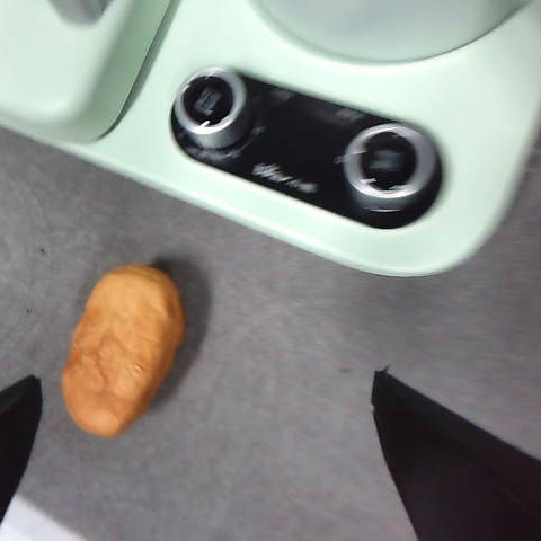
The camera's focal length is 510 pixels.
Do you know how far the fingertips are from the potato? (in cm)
About 14.8 cm straight-line.
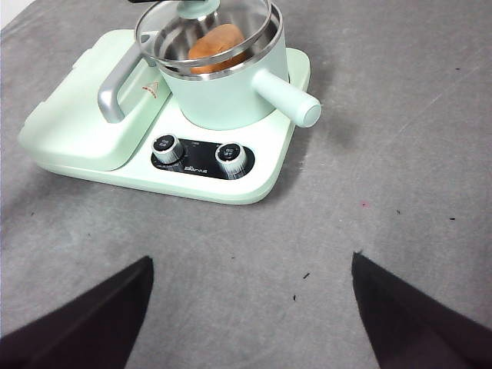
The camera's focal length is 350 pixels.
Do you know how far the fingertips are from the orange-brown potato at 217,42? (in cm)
About 33.6 cm straight-line.
